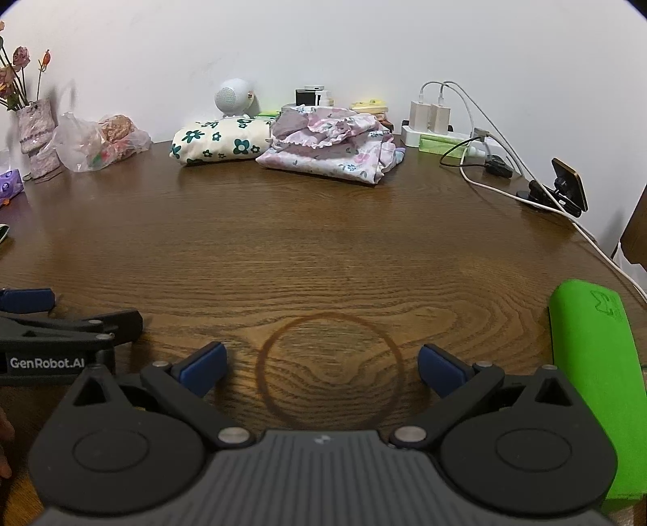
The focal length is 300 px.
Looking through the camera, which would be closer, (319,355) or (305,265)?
(319,355)

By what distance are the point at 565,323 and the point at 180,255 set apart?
0.965ft

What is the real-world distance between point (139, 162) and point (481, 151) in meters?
0.66

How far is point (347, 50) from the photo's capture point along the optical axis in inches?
19.84

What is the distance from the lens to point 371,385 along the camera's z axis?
144 mm

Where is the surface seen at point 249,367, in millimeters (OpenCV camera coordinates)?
(-41, 49, 151)

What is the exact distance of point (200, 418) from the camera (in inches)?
2.33

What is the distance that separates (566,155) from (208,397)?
88.7 centimetres

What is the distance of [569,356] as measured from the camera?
0.13m

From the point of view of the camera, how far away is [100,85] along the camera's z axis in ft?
1.71

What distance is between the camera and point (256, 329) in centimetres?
17.3

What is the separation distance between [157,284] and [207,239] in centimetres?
6.5

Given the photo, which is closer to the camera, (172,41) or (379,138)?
(379,138)

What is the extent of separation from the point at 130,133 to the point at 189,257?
54.2 cm

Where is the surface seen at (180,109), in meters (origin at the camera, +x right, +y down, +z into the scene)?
(-0.353, -0.400, 0.588)

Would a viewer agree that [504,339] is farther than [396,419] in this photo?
Yes

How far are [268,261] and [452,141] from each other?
437mm

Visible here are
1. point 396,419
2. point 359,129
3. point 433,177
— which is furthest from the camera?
point 433,177

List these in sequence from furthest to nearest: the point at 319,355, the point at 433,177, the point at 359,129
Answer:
the point at 433,177 > the point at 359,129 > the point at 319,355

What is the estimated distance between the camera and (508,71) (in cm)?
47.2

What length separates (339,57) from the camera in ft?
1.69

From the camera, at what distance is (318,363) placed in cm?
15.5

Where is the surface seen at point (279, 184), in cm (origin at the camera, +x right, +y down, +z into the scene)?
(-5.7, -10.9, 35.0)
